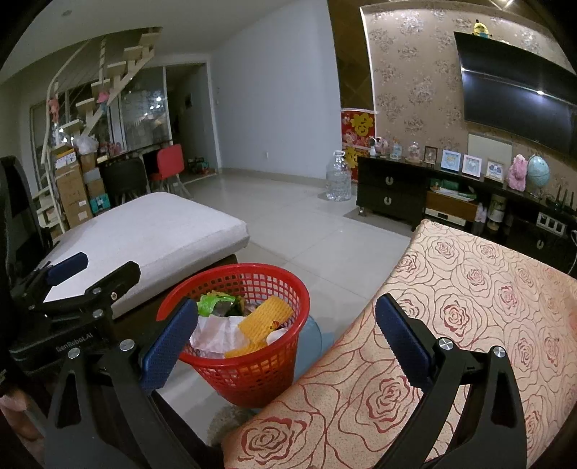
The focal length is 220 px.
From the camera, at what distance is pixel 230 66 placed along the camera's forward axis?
2468mm

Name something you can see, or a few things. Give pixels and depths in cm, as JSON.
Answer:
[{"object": "rose-patterned table", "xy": [469, 289], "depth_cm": 31.9}]

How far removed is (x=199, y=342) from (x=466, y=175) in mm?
1453

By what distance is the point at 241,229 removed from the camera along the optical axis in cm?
62.7

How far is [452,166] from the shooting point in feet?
3.33

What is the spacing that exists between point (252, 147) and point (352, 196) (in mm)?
1648

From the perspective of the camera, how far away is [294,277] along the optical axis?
32.3 cm

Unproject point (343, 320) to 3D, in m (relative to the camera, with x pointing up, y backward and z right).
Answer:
(-0.316, -0.797, 0.220)

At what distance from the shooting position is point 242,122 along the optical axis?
2794mm

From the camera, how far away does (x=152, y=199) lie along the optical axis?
91.3cm

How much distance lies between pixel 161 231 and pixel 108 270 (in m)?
0.21

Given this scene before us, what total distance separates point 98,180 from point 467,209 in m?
3.12

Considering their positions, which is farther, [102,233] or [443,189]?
[443,189]

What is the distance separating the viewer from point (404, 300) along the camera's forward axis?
1.094 feet

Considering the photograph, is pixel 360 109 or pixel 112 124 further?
pixel 112 124

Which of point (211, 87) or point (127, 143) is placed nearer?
point (127, 143)

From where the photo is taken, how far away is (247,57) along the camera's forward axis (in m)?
2.20

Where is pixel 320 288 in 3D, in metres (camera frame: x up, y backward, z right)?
(-0.223, -0.978, 0.154)
